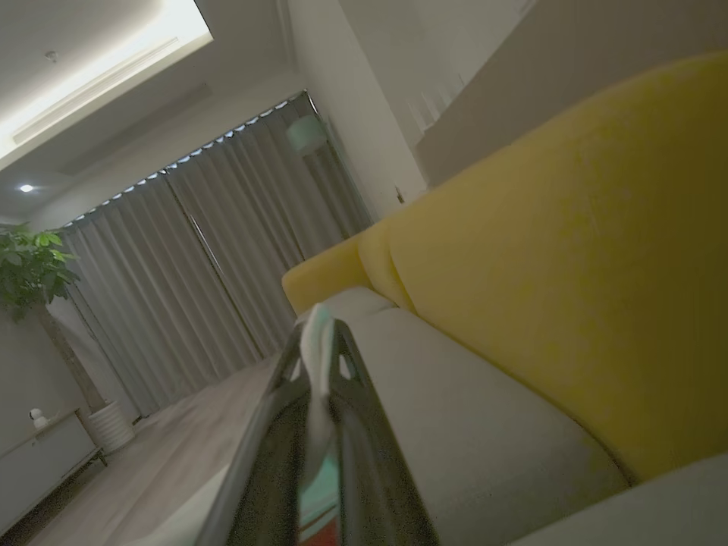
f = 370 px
Query: Say whether the surface at (616, 351) sits closer to the lens than the surface at (95, 155) does.
Result: yep
Query: Say whether the surface at (523, 462) sits closer to the lens than the surface at (290, 244) does.
Result: yep
Query: Say whether the surface at (287, 155) sits closer to the lens than the plant near (18, 261) does.
Result: nope
